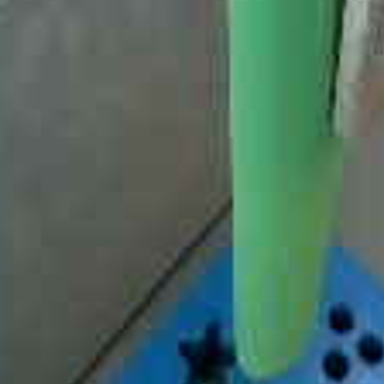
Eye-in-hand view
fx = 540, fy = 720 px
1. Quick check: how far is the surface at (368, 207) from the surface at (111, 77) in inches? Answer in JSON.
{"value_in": 9.4}
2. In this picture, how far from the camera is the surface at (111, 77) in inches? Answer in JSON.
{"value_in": 17.4}
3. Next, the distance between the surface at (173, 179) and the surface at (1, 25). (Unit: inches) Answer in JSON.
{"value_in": 6.2}
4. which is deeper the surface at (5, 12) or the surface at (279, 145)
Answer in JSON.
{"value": "surface at (5, 12)"}
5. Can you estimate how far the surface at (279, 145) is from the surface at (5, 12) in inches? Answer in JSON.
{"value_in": 12.7}
